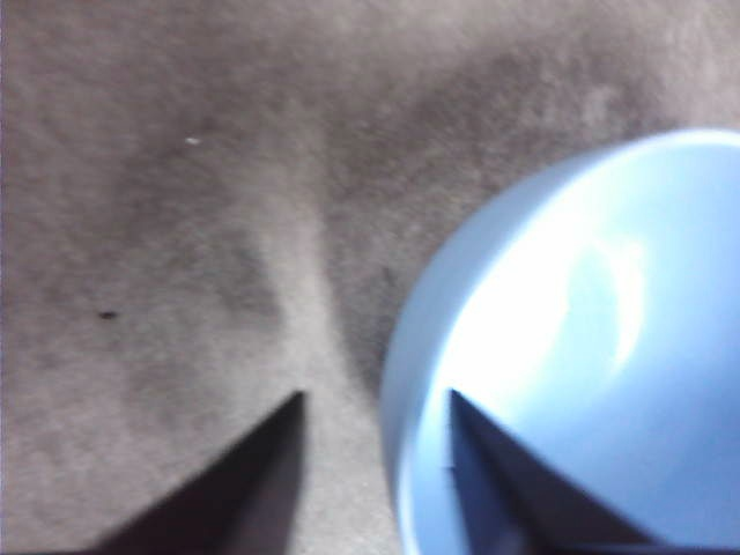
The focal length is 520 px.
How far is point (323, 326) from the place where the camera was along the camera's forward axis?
15.1 cm

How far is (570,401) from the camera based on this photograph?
0.172m

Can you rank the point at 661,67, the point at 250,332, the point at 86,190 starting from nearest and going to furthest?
the point at 86,190
the point at 250,332
the point at 661,67

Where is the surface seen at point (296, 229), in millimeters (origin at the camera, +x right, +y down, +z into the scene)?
(-22, -13, 142)

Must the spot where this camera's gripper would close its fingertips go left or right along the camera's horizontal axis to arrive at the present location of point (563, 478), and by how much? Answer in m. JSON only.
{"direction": "right", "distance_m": 0.028}

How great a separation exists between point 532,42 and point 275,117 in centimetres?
7.8

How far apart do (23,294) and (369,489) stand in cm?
11.2

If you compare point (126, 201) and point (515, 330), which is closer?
point (126, 201)

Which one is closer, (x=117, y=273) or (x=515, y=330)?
(x=117, y=273)

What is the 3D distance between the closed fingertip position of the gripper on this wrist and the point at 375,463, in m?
0.053

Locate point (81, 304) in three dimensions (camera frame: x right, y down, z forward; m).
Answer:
(-0.072, 0.006, 0.128)

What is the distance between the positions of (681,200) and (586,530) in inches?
4.09

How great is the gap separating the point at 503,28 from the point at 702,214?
7.5 cm

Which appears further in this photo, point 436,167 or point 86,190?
point 436,167

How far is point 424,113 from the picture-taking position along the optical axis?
14.7 centimetres

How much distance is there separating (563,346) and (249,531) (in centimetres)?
11.9

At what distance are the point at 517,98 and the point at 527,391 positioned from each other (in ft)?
0.295

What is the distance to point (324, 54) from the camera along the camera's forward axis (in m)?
0.134

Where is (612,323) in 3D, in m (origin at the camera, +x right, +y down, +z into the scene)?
(0.075, 0.015, 0.170)

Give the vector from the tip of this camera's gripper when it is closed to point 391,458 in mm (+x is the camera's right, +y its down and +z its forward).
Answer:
(2, 6, -18)

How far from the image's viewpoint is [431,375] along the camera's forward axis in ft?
0.310

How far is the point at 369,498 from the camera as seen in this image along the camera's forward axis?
169mm

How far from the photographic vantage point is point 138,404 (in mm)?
138

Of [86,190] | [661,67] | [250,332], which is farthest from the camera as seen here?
[661,67]

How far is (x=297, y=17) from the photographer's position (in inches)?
5.12

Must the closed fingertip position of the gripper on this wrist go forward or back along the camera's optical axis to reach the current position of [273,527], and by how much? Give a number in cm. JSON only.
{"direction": "back", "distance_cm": 3.0}

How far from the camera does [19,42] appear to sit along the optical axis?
11.2 cm
